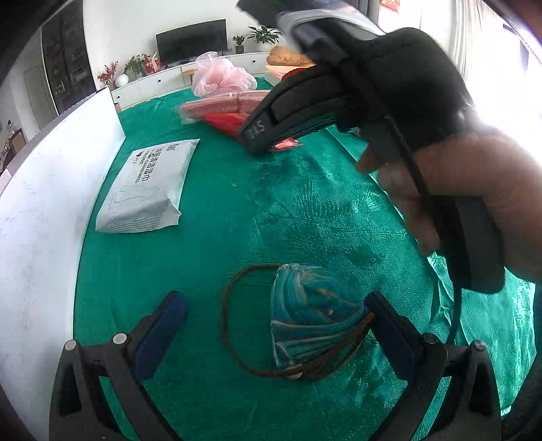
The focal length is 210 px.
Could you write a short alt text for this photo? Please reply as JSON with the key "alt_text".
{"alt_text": "A gripper's two black fingers near a bundled item with brown straps on a covered table, while a hand holds another black device at the right."}
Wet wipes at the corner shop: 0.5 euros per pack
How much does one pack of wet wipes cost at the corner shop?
One pack costs 0.5 euros.
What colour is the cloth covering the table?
The cloth is green.
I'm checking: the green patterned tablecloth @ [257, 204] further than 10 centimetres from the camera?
yes
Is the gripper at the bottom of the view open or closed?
The gripper is open, with its two fingers well apart.
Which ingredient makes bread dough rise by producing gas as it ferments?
Yeast
